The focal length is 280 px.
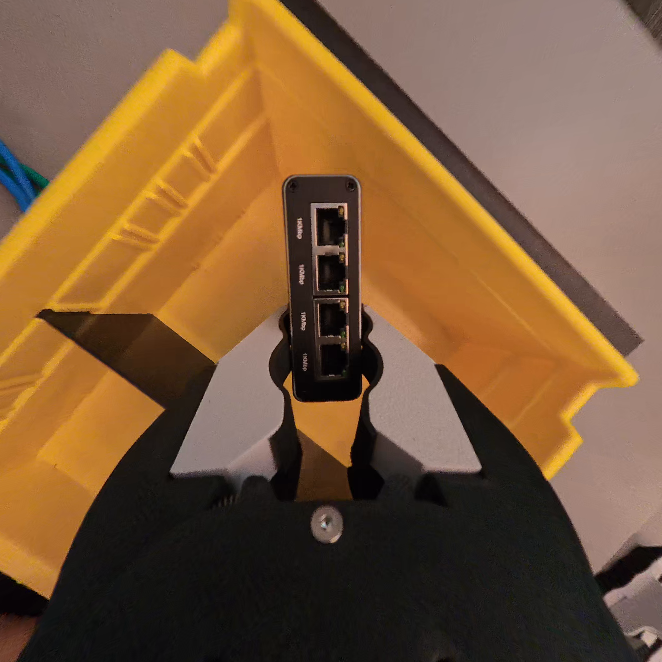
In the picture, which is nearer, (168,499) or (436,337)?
(168,499)

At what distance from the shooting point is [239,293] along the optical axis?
19.6cm

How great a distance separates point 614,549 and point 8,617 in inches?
18.85

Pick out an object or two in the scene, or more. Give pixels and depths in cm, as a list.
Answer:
- black ethernet switch (324, 286): 10.9 cm
- yellow bin (465, 286): 14.5 cm

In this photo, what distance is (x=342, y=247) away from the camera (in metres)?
0.103

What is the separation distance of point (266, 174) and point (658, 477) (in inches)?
16.08

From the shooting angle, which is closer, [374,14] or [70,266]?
[70,266]

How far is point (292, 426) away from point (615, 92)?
32.9 centimetres

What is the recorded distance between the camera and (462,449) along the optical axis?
0.222 ft

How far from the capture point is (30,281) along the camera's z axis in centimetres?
10.2

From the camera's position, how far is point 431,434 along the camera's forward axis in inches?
2.80

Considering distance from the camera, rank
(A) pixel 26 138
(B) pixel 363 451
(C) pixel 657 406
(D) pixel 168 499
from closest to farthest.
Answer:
(D) pixel 168 499
(B) pixel 363 451
(A) pixel 26 138
(C) pixel 657 406

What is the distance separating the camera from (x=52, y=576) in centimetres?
16.1

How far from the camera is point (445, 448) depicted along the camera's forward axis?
0.068 metres

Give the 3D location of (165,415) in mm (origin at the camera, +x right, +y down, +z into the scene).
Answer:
(-46, 23, 77)

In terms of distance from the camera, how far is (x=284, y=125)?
0.136 metres

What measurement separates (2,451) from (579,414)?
40.4 centimetres

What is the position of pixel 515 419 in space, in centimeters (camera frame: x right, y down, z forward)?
(9.6, 4.6, 14.4)
